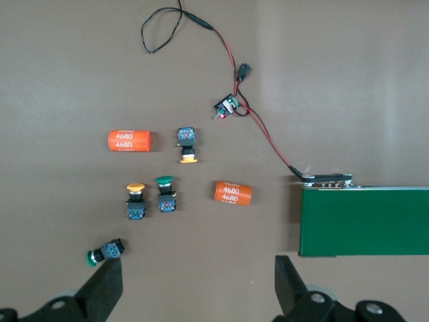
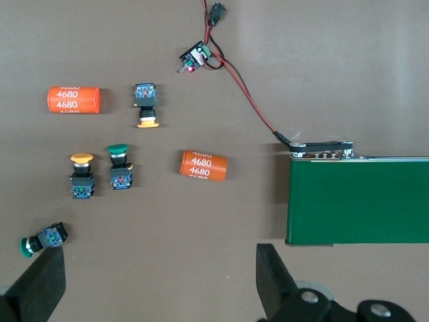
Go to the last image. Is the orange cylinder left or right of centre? left
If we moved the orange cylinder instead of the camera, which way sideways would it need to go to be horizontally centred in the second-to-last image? right
